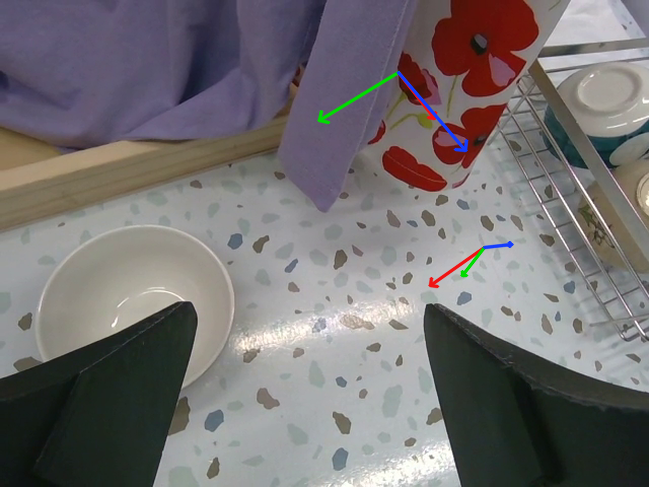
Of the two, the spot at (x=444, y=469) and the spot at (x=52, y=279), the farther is the spot at (x=444, y=469).
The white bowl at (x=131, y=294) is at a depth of 30.4 centimeters.
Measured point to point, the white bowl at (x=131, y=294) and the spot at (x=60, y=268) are 6.8 centimeters apart.
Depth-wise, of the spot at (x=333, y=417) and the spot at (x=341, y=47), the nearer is the spot at (x=341, y=47).
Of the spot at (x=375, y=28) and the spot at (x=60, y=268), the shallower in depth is the spot at (x=375, y=28).
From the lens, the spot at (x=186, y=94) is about 30.9 centimeters away.
